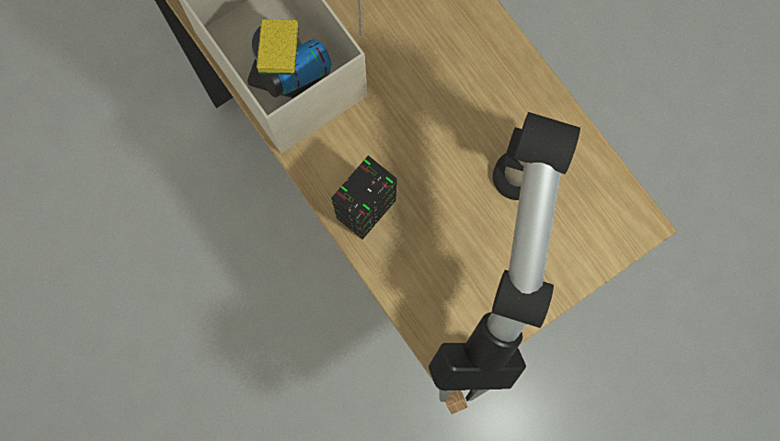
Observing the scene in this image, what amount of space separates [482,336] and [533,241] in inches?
7.38

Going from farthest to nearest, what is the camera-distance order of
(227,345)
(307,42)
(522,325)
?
(227,345), (307,42), (522,325)

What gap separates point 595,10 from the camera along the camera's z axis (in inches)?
112.23

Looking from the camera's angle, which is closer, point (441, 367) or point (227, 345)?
point (441, 367)

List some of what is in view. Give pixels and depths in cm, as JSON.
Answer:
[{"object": "sponge", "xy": [278, 47], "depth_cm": 167.2}, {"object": "box", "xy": [365, 197], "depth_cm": 162.5}]

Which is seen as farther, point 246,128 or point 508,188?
point 246,128

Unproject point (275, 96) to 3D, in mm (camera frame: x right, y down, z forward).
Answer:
(-204, -222, 1710)

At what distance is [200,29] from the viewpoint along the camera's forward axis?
5.620ft

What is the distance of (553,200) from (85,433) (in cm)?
174.3

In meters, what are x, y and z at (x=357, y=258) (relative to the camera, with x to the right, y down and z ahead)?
(-0.061, 0.071, 1.785)

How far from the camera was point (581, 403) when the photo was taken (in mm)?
2626

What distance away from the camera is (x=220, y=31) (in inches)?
73.55

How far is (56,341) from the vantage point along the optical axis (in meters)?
2.655

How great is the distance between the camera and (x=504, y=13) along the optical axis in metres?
1.880

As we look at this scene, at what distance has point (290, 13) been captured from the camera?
1876mm

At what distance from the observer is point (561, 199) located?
1808mm

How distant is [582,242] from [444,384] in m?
0.452

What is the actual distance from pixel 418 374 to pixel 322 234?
47.4 centimetres
